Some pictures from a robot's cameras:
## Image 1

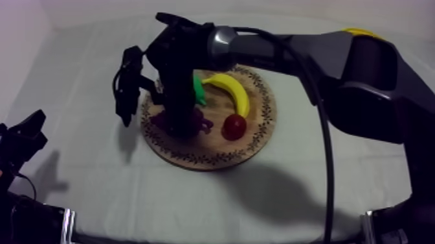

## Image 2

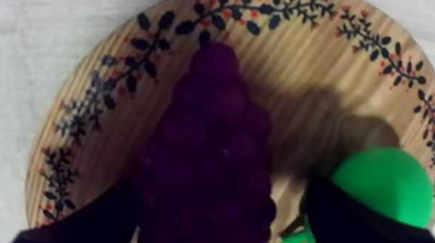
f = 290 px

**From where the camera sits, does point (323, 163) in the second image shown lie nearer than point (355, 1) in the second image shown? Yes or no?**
No

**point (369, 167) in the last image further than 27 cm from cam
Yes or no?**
No

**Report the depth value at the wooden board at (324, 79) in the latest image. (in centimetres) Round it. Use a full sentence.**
The distance from the camera to the wooden board at (324, 79) in the latest image is 14 cm.

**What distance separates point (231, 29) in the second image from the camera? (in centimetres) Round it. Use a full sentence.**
Point (231, 29) in the second image has a depth from the camera of 12 cm.

